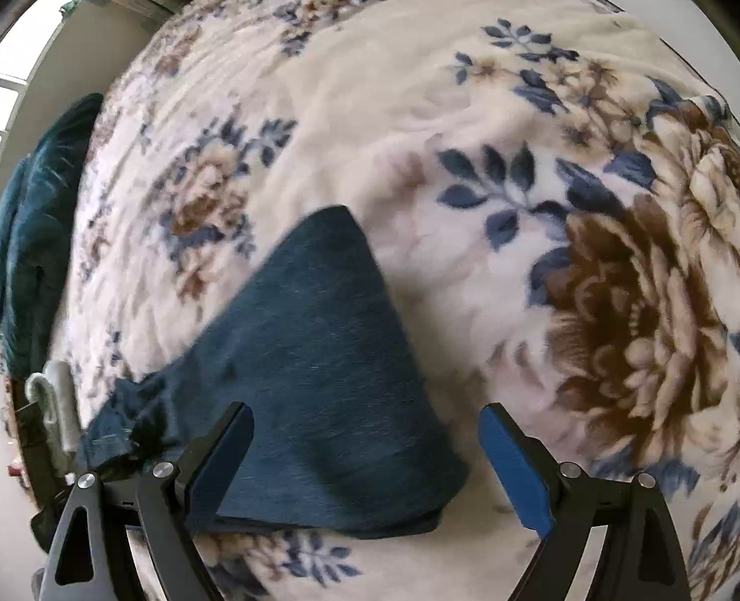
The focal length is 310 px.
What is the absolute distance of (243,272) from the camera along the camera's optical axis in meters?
0.245

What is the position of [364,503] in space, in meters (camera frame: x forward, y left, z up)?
(0.133, 0.003, -0.105)

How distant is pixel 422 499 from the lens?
0.128 m

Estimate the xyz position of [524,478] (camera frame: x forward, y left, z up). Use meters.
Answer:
(0.070, -0.046, -0.051)

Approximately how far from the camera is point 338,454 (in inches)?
5.58

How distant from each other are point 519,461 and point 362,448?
0.275 feet

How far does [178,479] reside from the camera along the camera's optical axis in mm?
59

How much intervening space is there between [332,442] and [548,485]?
0.112 metres

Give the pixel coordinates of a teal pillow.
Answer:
[29, 223]

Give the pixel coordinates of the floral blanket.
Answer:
(416, 109)

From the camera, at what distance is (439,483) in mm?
131

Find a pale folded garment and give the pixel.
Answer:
(57,407)

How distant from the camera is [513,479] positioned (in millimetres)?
76

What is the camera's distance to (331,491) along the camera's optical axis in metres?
0.140

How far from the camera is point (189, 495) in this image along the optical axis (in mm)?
56
